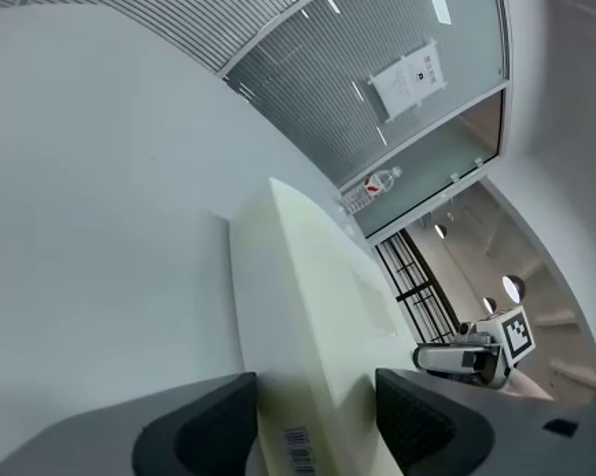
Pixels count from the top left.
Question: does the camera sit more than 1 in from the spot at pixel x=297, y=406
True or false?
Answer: true

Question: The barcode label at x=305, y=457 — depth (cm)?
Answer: 5.6 cm

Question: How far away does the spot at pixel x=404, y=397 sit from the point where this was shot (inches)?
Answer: 2.1 in

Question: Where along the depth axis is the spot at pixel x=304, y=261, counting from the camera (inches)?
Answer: 4.2 in

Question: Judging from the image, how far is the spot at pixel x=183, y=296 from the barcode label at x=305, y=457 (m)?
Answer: 0.099 m

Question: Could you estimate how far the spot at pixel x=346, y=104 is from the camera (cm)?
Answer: 109.7 cm

